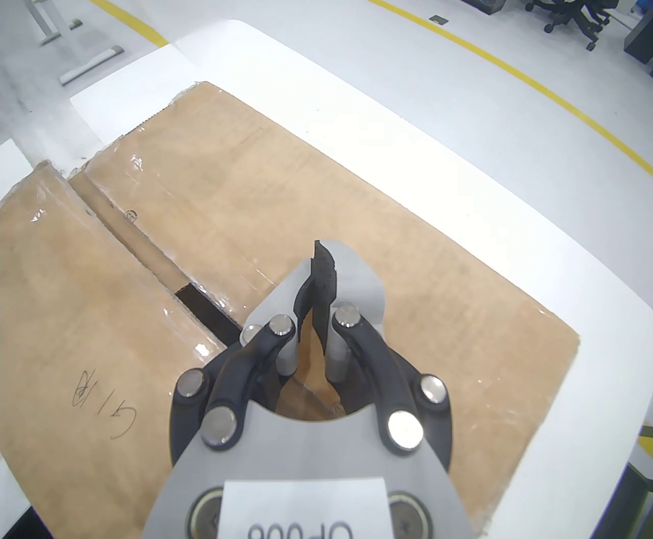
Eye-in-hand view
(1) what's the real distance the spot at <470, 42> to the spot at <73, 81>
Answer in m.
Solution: Roughly 2.533 m
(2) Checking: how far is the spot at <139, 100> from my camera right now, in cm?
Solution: Roughly 41.3 cm
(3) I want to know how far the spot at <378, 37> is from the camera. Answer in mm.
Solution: Roughly 1506 mm
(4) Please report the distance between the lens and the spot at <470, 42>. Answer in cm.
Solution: Roughly 152.6 cm
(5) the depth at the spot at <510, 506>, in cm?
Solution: Roughly 22.1 cm
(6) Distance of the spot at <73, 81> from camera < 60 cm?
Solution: No
